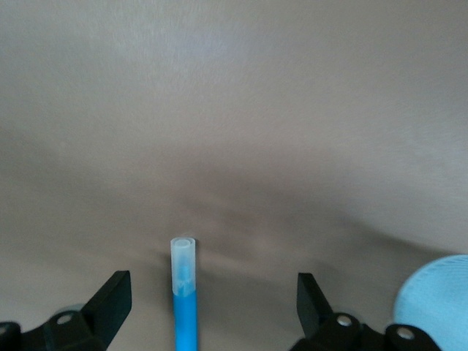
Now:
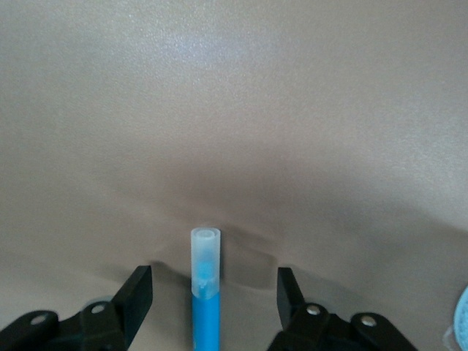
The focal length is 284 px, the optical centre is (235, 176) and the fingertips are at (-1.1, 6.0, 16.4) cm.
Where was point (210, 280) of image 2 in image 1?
[187, 281]
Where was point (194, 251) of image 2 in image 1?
[173, 257]
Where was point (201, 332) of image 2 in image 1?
[180, 323]
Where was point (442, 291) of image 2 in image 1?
[382, 289]
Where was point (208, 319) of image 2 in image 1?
[186, 313]
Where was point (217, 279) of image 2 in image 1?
[193, 279]
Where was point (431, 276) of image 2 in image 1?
[373, 276]
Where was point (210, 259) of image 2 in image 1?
[187, 263]
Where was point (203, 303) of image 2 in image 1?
[181, 300]
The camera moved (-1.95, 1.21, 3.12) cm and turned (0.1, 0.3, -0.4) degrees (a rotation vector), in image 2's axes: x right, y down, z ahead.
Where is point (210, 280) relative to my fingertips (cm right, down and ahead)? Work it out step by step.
Same point in image 1: (187, 281)
Lens distortion: small
With the camera's turn undone = (187, 281) rotated by (-0.1, -0.3, 0.4) degrees = (185, 281)
Shift in x = 185 − 210 = -25 px
Pixels from centre = 185 − 235 = -50 px
Depth = (focal length × move right − pixels from centre × move ahead) ÷ shift = (284 × (-1.95) − (-50) × 3.12) ÷ (-25) = (-553.8 − (-156)) ÷ (-25) = -397.8 ÷ (-25) = 15.9 cm
Right of the camera = (x − centre x) × depth ÷ focal length = (210 − 235) × 15.9 ÷ 284 = -1.4 cm
Down from the camera = (y − centre y) × depth ÷ focal length = (280 − 176) × 15.9 ÷ 284 = 5.8 cm
Offset = (right, down, depth) − fingertips = (-1.4, 5.8, 15.9) − (-1.1, 6.0, 16.4) = (-0.3, -0.2, -0.5) cm
Between the fingers? yes
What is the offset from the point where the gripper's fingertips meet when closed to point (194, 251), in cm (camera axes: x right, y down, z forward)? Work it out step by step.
Same point in image 1: (173, 257)
Lens distortion: small
With the camera's turn undone = (173, 257) rotated by (-0.1, -0.3, 0.4) degrees = (171, 257)
Shift in x = 171 − 194 = -23 px
Pixels from centre = 171 − 235 = -64 px
Depth = (focal length × move right − pixels from centre × move ahead) ÷ shift = (284 × (-1.95) − (-64) × 3.12) ÷ (-23) = (-553.8 − (-199.68)) ÷ (-23) = -354.12 ÷ (-23) = 15.4 cm
Right of the camera = (x − centre x) × depth ÷ focal length = (194 − 235) × 15.4 ÷ 284 = -2.2 cm
Down from the camera = (y − centre y) × depth ÷ focal length = (251 − 176) × 15.4 ÷ 284 = 4.1 cm
Offset = (right, down, depth) − fingertips = (-2.2, 4.1, 15.4) − (-1.1, 6.0, 16.4) = (-1.1, -1.9, -1.0) cm
Between the fingers? no
